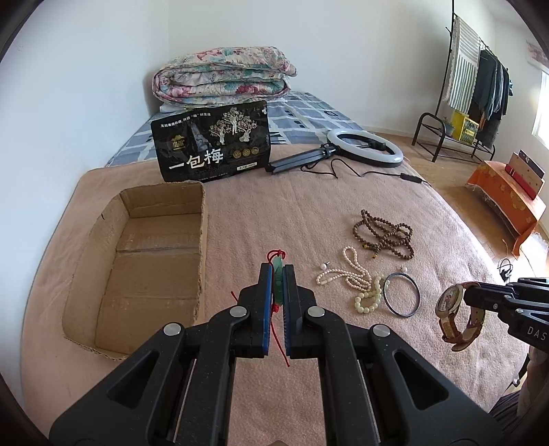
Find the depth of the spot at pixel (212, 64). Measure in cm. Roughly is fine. ~80 centimeters
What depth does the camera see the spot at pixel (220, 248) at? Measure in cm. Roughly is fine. ~30 centimeters
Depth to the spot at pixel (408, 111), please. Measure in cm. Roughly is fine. ~162 centimeters
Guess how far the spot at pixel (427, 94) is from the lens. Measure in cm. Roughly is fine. ~148 centimeters
